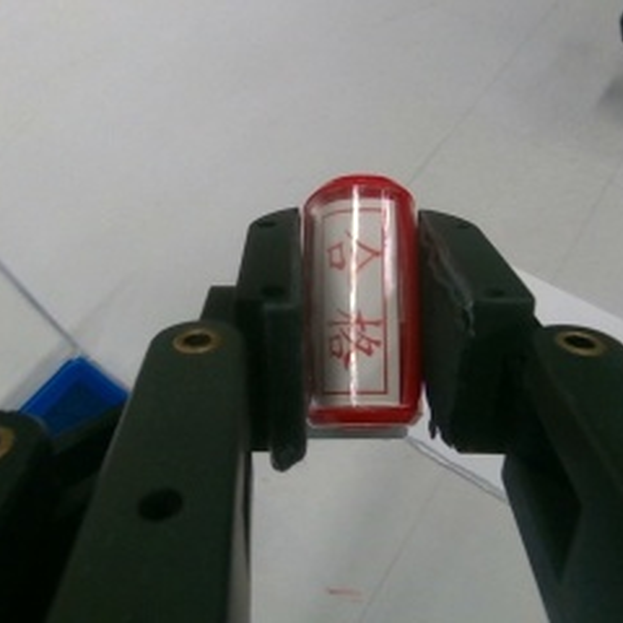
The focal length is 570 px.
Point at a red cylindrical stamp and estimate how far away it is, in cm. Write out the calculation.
Pixel: (359, 211)
Opposite edges: (357, 177), (365, 423)
Span in the image = √((365 − 357)² + (423 − 177)²) = 246 px
True span ≈ 4.6 cm
Distance = focal length × true span ÷ span in the image = 570 × 4.6 ÷ 246 = 10.7 cm
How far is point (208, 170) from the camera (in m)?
0.307
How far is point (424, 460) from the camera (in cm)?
23.7
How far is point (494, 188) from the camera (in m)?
0.314
